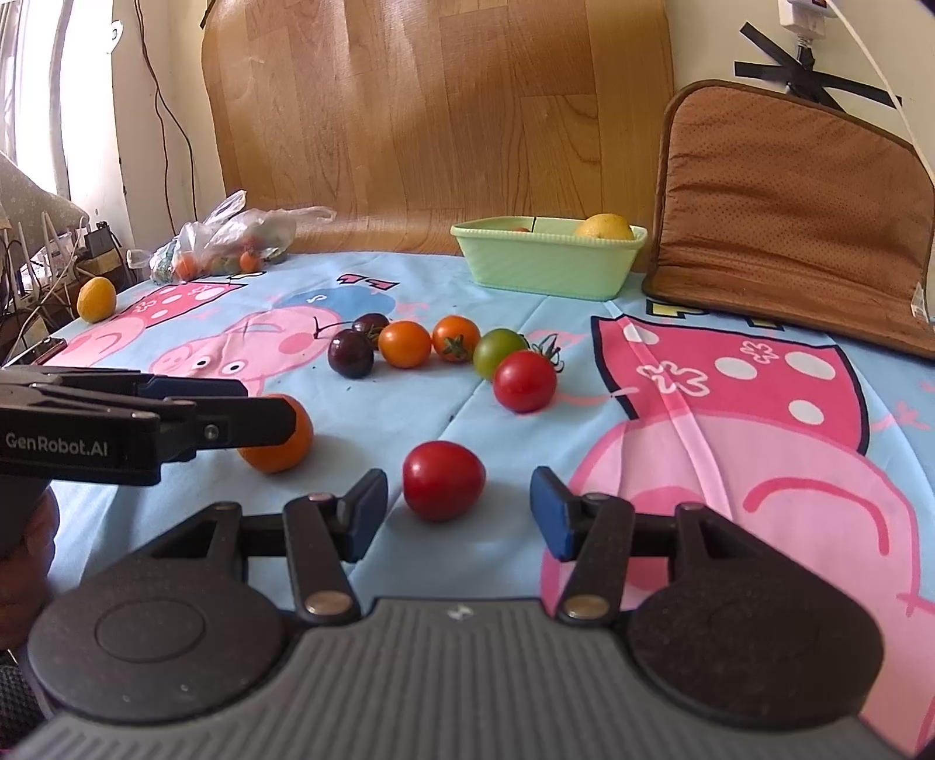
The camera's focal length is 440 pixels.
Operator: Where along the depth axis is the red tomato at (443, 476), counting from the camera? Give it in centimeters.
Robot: 13.8 cm
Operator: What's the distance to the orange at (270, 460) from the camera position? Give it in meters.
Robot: 0.174 m
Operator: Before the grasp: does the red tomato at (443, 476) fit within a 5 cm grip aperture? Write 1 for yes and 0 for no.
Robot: 1
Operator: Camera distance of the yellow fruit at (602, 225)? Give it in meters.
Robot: 0.393 m
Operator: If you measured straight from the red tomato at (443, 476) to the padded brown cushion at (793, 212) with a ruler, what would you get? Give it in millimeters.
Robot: 472 mm
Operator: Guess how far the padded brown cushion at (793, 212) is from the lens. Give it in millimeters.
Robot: 343 mm
